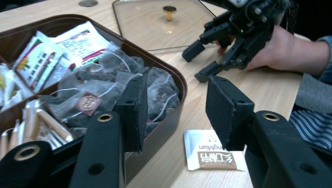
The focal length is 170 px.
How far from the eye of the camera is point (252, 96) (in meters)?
0.27

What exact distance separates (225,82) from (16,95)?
0.22 meters

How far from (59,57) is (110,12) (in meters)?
0.26

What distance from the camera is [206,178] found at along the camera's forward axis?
18.5 cm

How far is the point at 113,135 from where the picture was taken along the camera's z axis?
0.06 meters

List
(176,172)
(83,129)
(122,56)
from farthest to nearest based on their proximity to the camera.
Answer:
(122,56) → (176,172) → (83,129)

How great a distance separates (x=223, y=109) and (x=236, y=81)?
0.22 metres

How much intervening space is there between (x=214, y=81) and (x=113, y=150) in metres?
0.07

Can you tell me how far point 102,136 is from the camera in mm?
63

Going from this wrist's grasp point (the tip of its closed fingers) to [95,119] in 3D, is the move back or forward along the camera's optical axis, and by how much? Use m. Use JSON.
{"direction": "back", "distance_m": 0.034}

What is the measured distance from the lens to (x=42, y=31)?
259 millimetres

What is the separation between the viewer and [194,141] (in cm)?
20.9

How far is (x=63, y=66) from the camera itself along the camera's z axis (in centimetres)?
21.5

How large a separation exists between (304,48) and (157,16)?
31.2cm

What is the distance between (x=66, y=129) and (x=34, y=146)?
0.10 metres

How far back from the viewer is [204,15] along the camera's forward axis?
0.45m

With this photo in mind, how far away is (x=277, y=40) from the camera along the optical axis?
0.26 meters

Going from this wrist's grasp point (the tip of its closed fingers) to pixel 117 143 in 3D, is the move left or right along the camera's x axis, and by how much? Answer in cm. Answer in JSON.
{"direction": "left", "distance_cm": 2.2}

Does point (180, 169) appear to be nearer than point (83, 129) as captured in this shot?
No

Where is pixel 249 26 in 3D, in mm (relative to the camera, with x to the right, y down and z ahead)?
(119, -97, 242)

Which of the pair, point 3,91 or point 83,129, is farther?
point 3,91

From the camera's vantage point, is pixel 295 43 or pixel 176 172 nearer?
pixel 176 172

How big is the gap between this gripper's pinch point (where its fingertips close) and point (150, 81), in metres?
0.10

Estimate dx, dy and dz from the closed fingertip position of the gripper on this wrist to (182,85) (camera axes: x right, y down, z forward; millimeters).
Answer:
(13, -5, 85)

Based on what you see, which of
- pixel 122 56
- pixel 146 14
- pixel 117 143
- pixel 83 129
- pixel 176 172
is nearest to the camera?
pixel 117 143

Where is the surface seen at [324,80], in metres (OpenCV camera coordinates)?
(0.269, -0.024, 0.286)

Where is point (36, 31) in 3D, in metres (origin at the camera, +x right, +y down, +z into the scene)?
(-0.195, -0.094, 0.254)
